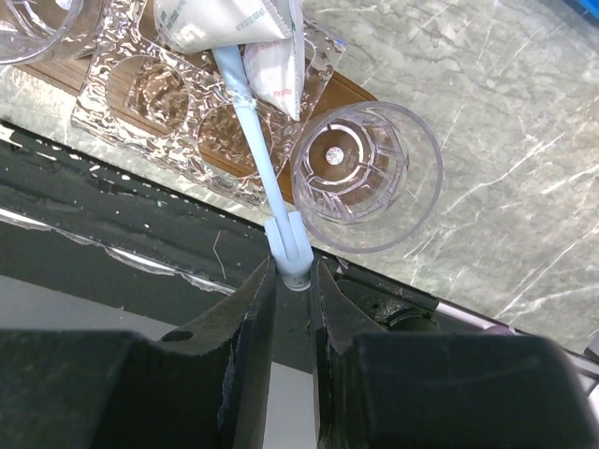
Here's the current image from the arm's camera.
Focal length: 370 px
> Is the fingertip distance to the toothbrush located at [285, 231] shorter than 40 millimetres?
yes
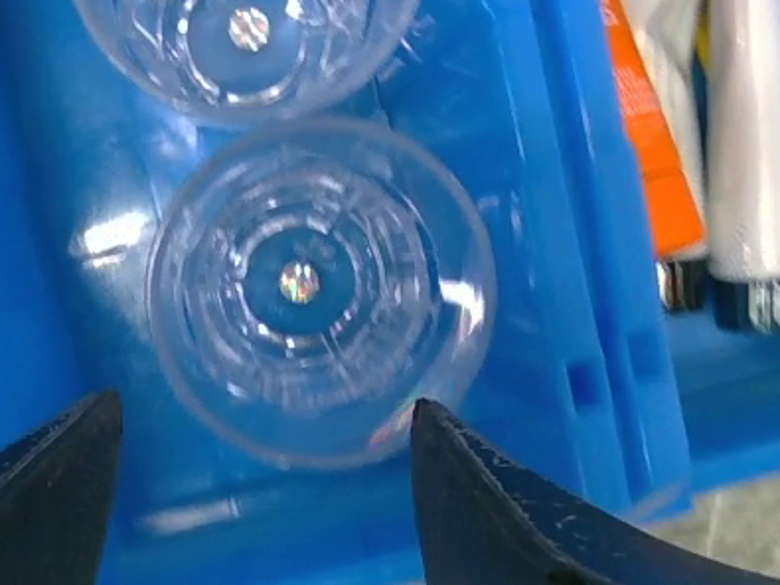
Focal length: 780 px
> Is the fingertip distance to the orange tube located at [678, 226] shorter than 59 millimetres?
no
